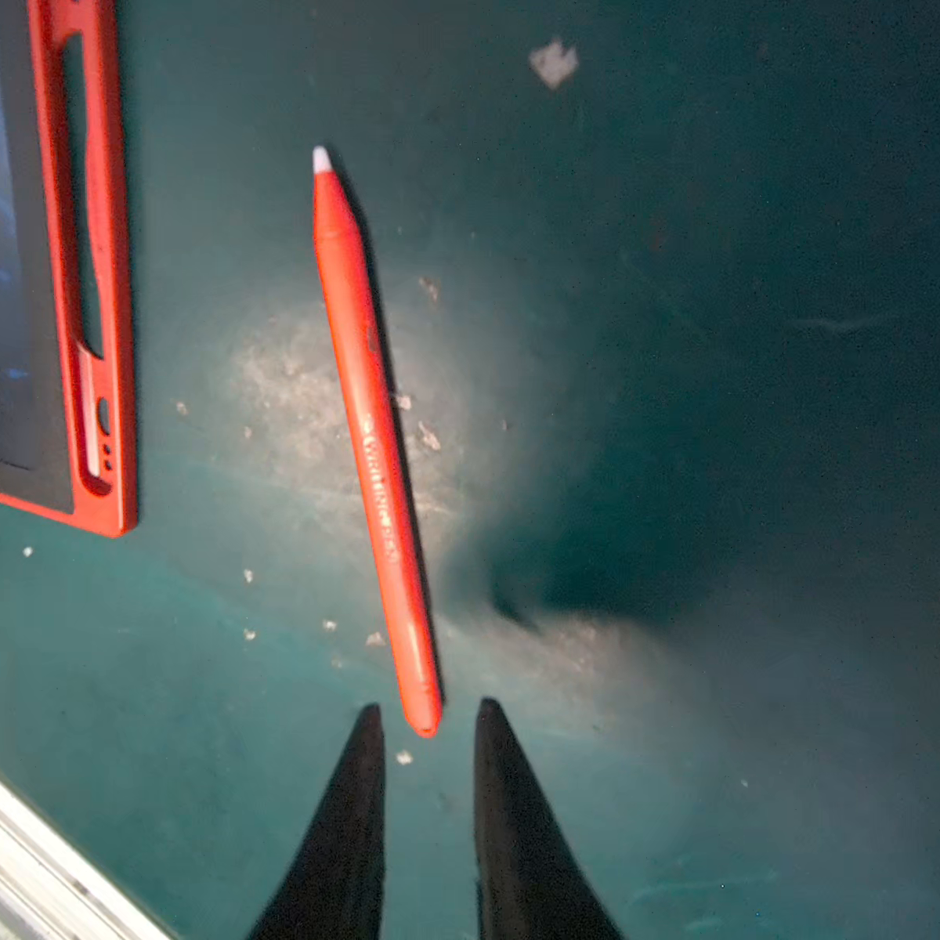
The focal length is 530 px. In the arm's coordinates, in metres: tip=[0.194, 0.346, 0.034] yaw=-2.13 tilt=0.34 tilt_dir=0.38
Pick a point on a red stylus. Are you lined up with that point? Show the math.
Red stylus: at (336, 233)
Where the gripper would land: (451, 656)
Offset right in the image ≈ -0.021 m
Offset up in the image ≈ 0.082 m
Image right, in the arm's axes = (cos(yaw), sin(yaw)) = (cos(-2.13), sin(-2.13)) = (-0.531, -0.848)
Image up, in the arm's axes = (-sin(yaw), cos(yaw)) = (0.848, -0.531)
Move = offset right × image right + offset up × image up = -0.021 × (-0.531, -0.848) + 0.082 × (0.848, -0.531) = (0.081, -0.026) m
Target = tip + move = (0.194, 0.346) + (0.081, -0.026) = (0.275, 0.320) m
Length of the move = √(0.081² + (-0.026)²) = 0.085 m
Lined up (within 0.02 m)? 0.085 ≥ 0.02, so no
